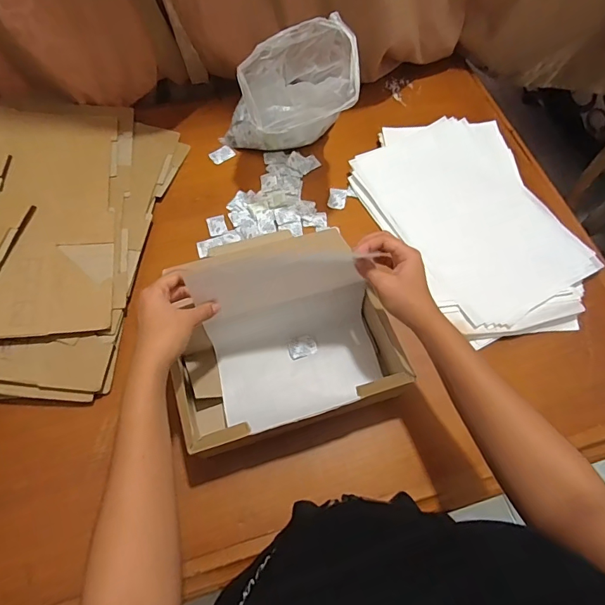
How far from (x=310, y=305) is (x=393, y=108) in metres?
0.458

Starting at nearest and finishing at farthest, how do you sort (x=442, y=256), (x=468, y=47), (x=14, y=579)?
(x=14, y=579)
(x=442, y=256)
(x=468, y=47)

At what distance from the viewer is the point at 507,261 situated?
655 mm

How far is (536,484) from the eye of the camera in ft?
1.202

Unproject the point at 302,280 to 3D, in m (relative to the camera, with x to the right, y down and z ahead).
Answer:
(0.000, -0.035, 0.632)

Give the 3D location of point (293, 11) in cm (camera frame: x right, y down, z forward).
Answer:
(-1.4, -46.9, 64.1)

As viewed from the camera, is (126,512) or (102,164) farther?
(102,164)

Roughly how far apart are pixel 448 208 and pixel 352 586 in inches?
21.31

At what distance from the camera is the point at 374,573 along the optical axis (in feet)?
1.426

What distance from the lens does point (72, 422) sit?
559 mm

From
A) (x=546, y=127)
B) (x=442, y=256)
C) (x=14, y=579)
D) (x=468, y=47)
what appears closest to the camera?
(x=14, y=579)

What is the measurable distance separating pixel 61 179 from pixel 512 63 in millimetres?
906

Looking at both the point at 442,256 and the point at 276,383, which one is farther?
the point at 442,256

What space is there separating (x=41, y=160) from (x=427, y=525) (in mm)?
726

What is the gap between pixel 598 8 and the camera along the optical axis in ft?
2.705

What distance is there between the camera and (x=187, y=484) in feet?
1.765

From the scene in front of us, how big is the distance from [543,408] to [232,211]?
1.798 ft

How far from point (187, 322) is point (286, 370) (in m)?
0.195

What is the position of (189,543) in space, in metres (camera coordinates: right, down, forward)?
(-0.130, 0.275, 0.512)

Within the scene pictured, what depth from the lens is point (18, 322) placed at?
1.843ft

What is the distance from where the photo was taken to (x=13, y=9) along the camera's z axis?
56.2 centimetres

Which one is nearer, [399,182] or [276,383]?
[276,383]

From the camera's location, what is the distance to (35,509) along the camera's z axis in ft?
1.732
